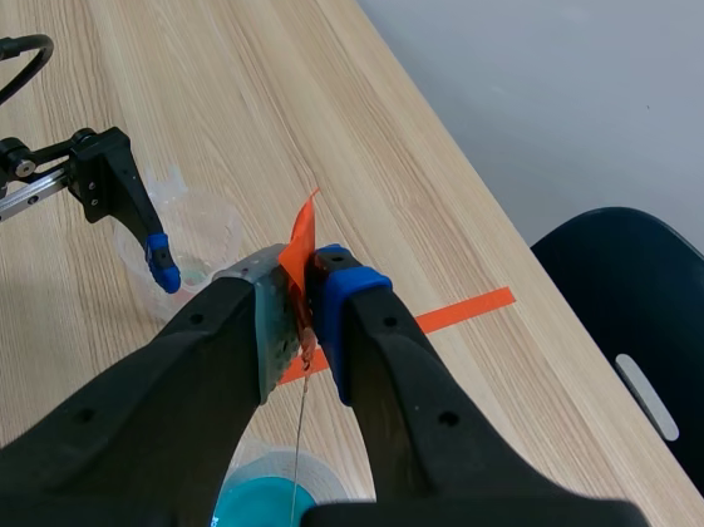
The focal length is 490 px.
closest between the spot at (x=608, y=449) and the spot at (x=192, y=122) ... spot at (x=608, y=449)
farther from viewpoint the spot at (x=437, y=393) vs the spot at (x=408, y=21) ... spot at (x=408, y=21)
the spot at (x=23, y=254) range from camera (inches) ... 16.9
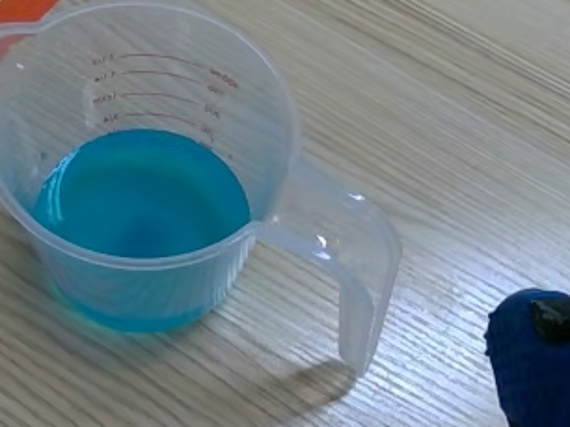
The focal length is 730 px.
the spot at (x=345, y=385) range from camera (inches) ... 11.1
